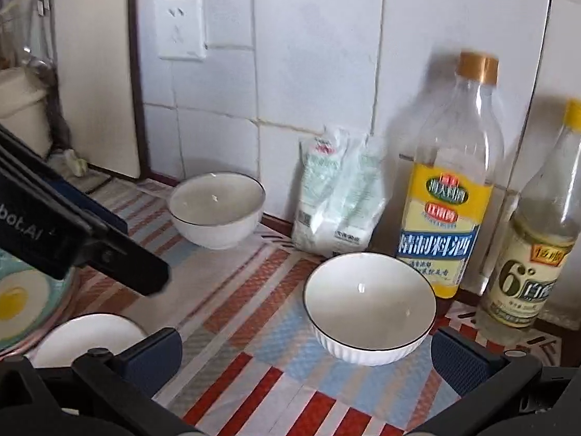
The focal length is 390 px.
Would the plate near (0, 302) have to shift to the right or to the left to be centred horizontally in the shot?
right
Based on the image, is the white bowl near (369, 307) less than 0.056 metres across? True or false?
false
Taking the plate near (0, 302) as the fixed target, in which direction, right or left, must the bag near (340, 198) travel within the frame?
left
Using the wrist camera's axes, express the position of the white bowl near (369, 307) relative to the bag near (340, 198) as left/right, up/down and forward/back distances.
right 0.024 metres / down 0.110 metres / back 0.048 metres
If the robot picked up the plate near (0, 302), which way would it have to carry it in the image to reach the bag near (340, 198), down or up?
up
